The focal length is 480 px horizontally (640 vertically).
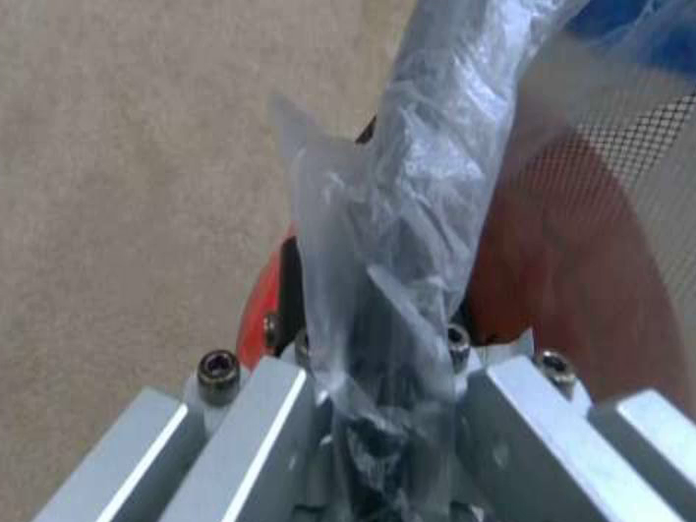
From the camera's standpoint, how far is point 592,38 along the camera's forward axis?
177 millimetres

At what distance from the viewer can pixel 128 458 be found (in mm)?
71

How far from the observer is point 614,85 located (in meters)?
0.193

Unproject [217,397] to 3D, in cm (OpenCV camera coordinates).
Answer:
(-2.5, 2.0, 9.2)

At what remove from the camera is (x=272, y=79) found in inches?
23.57

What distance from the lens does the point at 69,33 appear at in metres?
0.524

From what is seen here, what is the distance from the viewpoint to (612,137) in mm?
211

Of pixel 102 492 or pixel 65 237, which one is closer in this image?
pixel 102 492

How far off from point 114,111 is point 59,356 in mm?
218

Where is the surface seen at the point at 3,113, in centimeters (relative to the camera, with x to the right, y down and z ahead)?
(-35.6, -11.4, 45.6)

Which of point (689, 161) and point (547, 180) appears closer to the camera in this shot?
point (689, 161)

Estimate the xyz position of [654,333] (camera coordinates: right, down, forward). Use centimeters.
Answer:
(13.3, 2.3, 22.4)

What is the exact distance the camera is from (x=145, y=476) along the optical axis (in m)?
0.070

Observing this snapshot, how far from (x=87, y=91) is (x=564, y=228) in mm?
488

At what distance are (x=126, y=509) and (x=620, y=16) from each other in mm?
185

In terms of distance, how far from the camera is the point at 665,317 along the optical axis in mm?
220

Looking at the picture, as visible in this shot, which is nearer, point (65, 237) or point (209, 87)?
point (65, 237)

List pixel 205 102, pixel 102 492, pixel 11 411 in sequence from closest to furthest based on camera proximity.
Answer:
pixel 102 492 → pixel 11 411 → pixel 205 102

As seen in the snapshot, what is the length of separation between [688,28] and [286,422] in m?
0.175

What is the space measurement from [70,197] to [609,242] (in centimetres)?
44.8

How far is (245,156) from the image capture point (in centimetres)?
53.5

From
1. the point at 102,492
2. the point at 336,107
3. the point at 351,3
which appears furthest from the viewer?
the point at 351,3

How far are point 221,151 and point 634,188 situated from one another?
1.359 feet
